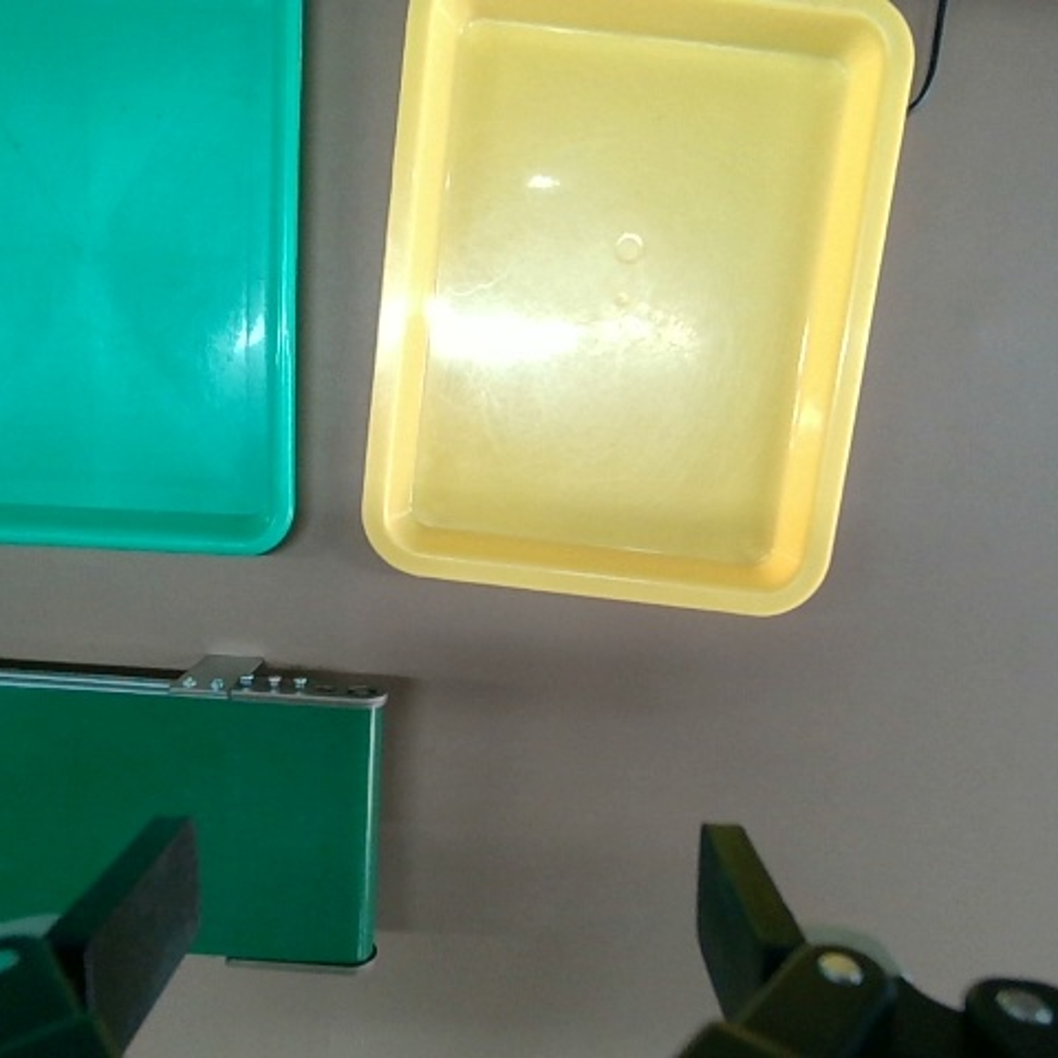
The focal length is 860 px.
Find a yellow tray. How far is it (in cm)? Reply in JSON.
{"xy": [646, 186], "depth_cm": 47.6}
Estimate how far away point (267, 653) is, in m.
0.52
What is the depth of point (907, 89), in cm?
43.9
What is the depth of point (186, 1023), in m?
0.56
